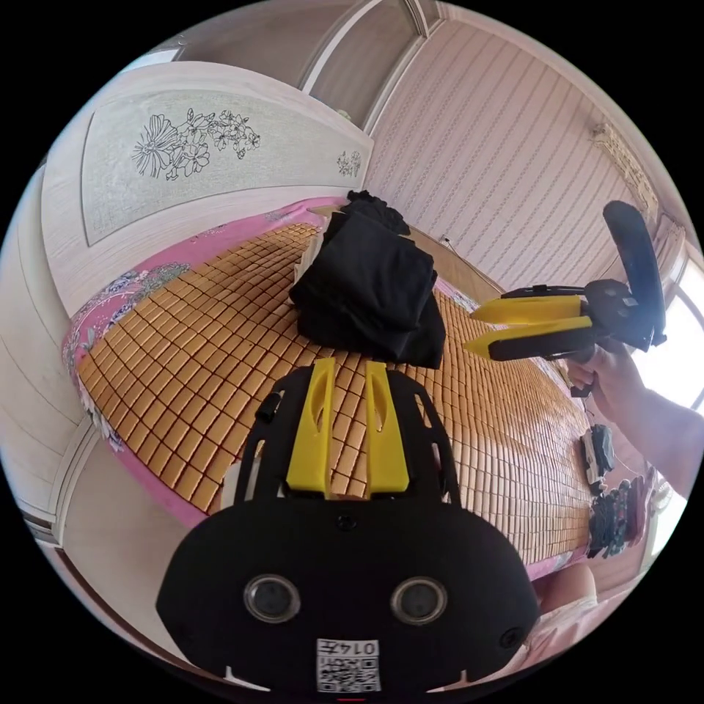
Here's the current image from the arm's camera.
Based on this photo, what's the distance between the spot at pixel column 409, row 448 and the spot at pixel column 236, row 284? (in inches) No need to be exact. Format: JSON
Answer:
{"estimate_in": 16}
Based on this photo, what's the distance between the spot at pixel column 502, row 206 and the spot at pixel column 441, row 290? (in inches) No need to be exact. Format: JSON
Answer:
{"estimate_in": 46}
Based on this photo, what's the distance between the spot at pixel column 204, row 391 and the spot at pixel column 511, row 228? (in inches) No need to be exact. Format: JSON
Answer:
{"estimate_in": 76}
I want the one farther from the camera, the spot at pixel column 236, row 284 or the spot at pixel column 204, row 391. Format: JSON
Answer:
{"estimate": "spot at pixel column 236, row 284"}
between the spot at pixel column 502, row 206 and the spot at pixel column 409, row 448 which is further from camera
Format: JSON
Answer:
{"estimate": "spot at pixel column 502, row 206"}
